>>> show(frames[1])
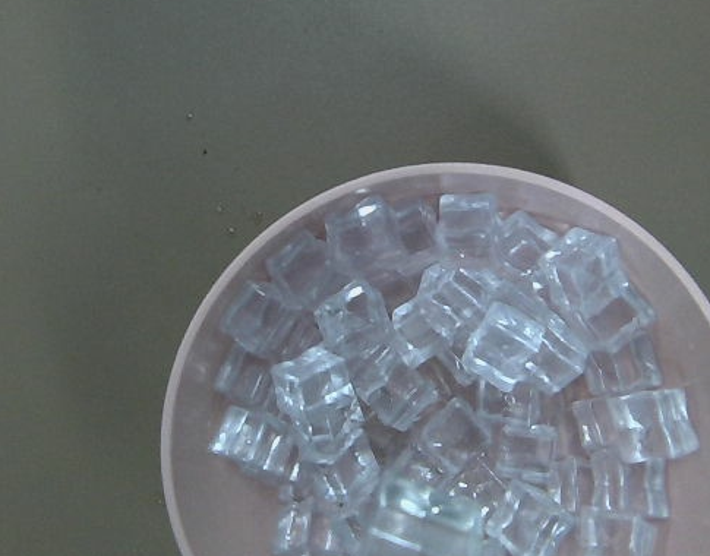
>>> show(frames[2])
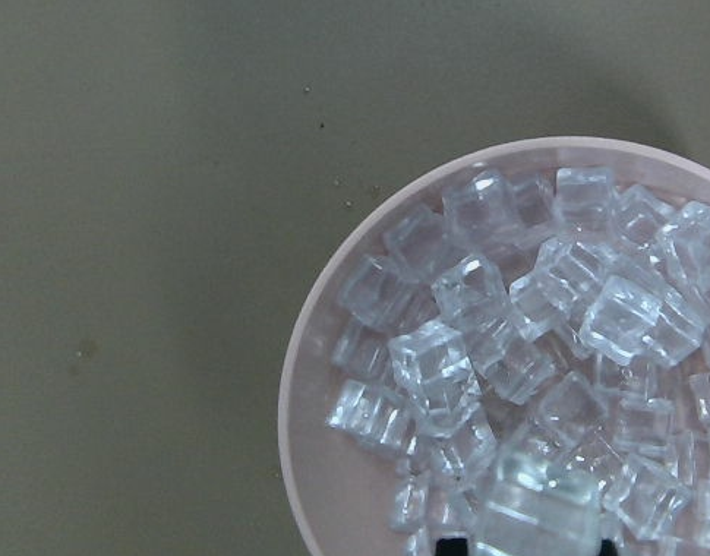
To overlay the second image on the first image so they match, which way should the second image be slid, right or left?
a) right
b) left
b) left
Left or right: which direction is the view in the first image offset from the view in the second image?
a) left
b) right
b) right
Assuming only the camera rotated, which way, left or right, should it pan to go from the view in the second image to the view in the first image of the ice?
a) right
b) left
a) right
